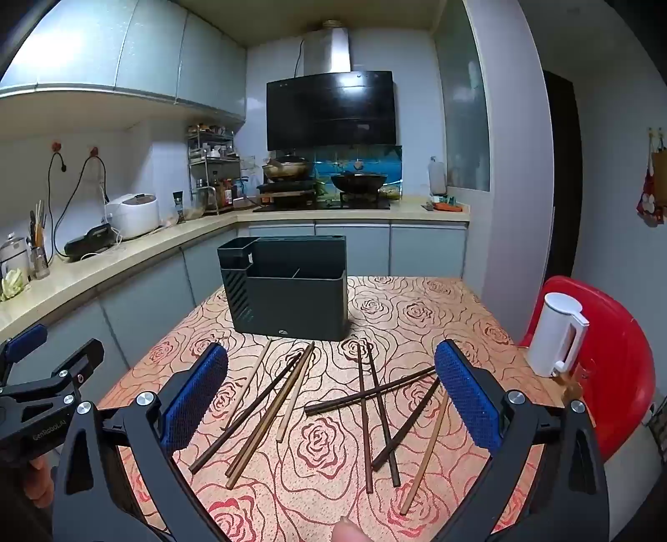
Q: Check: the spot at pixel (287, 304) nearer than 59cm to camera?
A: yes
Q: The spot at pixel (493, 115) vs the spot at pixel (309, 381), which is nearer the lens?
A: The spot at pixel (309, 381) is the nearer one.
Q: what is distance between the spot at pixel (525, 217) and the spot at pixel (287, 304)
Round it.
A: approx 94cm
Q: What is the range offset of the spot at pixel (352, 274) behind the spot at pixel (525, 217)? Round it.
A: 51cm, approximately.
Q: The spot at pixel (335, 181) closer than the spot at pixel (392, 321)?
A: no
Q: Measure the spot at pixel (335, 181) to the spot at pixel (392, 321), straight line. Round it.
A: Looks like 108cm.
